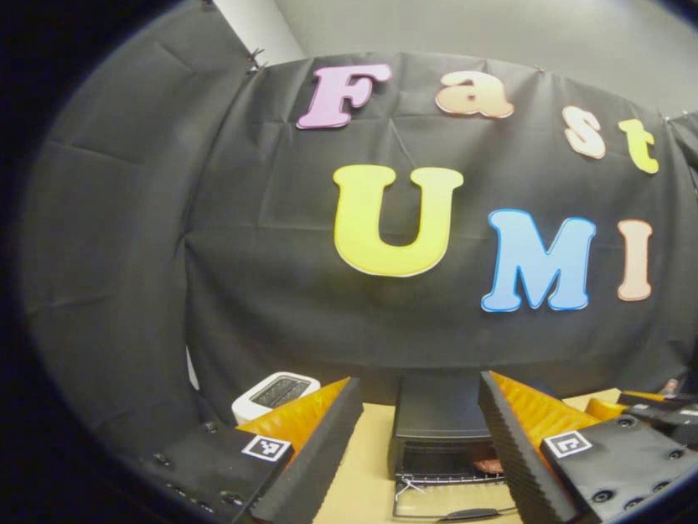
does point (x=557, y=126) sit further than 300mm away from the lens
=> Yes
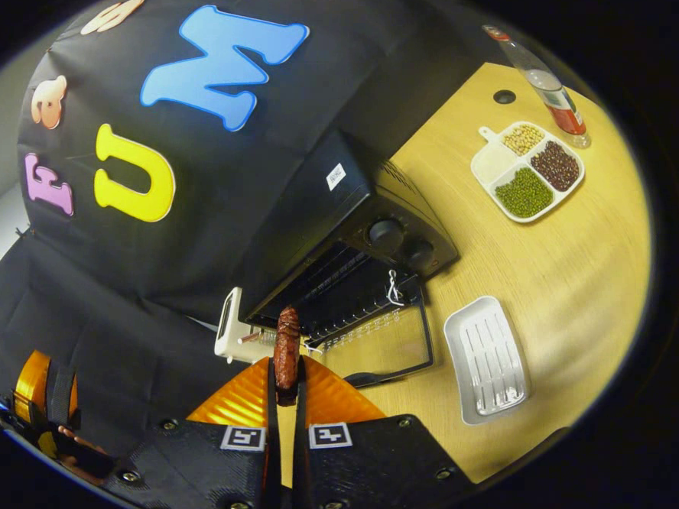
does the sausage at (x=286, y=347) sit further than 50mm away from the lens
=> Yes
